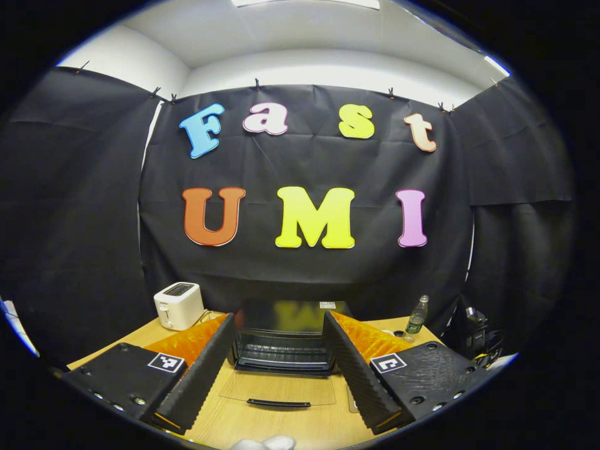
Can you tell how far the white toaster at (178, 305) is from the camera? About 53.7 cm
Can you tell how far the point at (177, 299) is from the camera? About 55.1 cm
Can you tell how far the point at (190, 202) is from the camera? About 85.2 cm
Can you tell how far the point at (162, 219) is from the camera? About 82.1 cm
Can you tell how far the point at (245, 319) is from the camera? About 44.7 cm
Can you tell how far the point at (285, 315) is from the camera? About 48.8 cm
